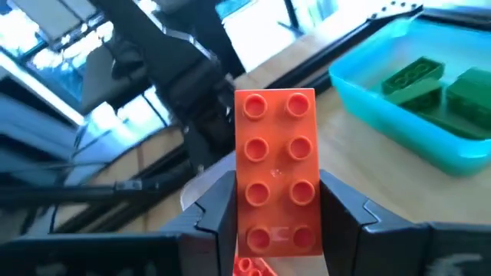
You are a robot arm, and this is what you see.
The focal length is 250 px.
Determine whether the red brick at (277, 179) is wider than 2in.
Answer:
Nope
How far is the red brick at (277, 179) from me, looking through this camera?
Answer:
It's roughly 9.0cm from the lens.
